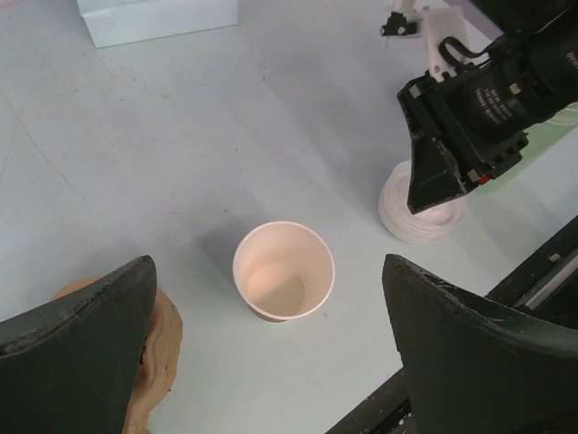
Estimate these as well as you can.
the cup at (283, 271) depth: 42 centimetres
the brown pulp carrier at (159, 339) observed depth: 30 centimetres
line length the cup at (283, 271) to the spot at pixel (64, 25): 48 centimetres
